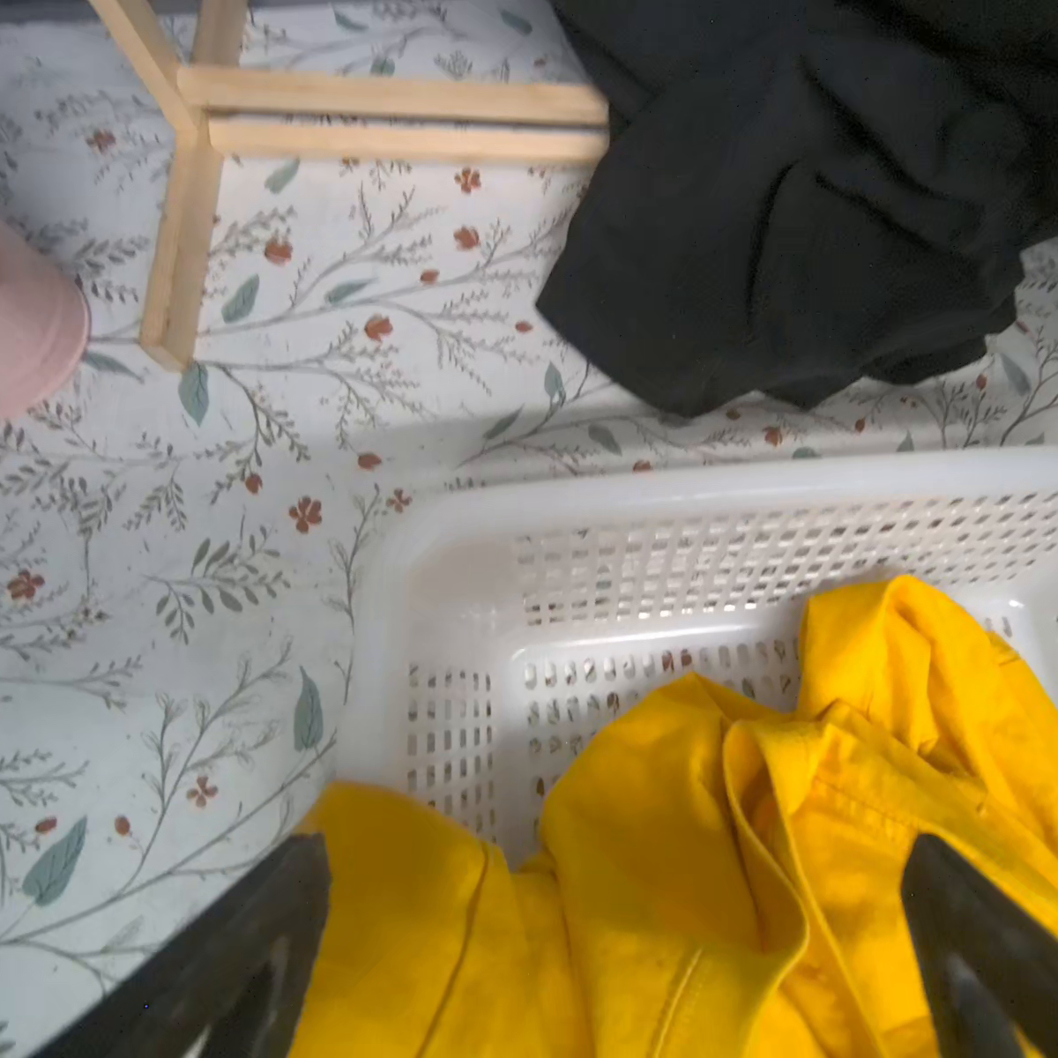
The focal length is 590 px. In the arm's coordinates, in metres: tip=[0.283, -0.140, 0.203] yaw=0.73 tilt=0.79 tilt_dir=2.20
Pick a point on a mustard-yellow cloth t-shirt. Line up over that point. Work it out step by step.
Mustard-yellow cloth t-shirt: at (699, 923)
Spot straight below the gripper: (568, 788)
Offset right in the picture ≈ 0.041 m
Offset up in the picture ≈ -0.035 m
Picture right, in the arm's axes = (cos(yaw), sin(yaw)) = (cos(0.73), sin(0.73)) = (0.745, 0.667)
Picture up, in the arm's axes = (-sin(yaw), cos(yaw)) = (-0.667, 0.745)
Move = offset right * picture right + offset up * picture up = 0.041 * (0.745, 0.667) + (-0.035) * (-0.667, 0.745) = (0.054, 0.001) m
Goal = tip + move = (0.283, -0.140) + (0.054, 0.001) = (0.337, -0.139) m
Length of the move = sqrt(0.054^2 + 0.001^2) = 0.054 m
Lined up before the move (within 0.02 m)? 0.054 >= 0.02, so no
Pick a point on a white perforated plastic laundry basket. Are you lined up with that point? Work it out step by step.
White perforated plastic laundry basket: at (540, 600)
Spot straight below the gripper: (568, 788)
Offset right in the picture ≈ -0.014 m
Offset up in the picture ≈ 0.068 m
Picture right, in the arm's axes = (cos(yaw), sin(yaw)) = (cos(0.73), sin(0.73)) = (0.745, 0.667)
Picture up, in the arm's axes = (-sin(yaw), cos(yaw)) = (-0.667, 0.745)
Move = offset right * picture right + offset up * picture up = -0.014 * (0.745, 0.667) + 0.068 * (-0.667, 0.745) = (-0.056, 0.041) m
Goal = tip + move = (0.283, -0.140) + (-0.056, 0.041) = (0.227, -0.099) m
Length of the move = sqrt((-0.056)^2 + 0.041^2) = 0.069 m
Lined up (within 0.02 m)? 0.069 >= 0.02, so no
